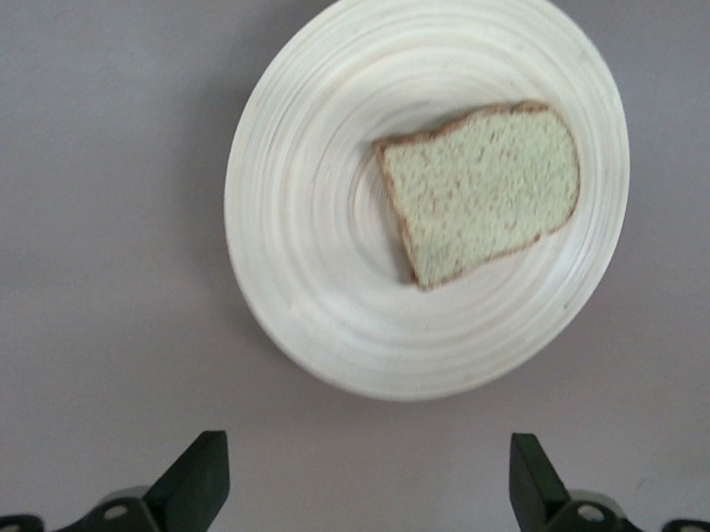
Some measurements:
Q: vertical offset, wrist-cam image, gripper line to the plate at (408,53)
Give it in inches. Tell me briefly.
A: About 7.8 inches up.
Q: Where is the plate left-right relative to the gripper fingers, and how far in inches? Tell me briefly.
A: Looks like 0.6 inches to the right.
Q: the depth at the bread in inches? Tell me briefly.
A: 14.0 inches or so.
Q: Determine if the end effector, advanced 4 inches along its pointing direction, would still be short of the plate. True or false?
A: true
Q: Give the two-axis move, ignoring depth, that centers the gripper on the bread. Give it in inches. Answer in a sentence.
A: Move 2.8 inches to the right and 4.5 inches up to align with the bread.
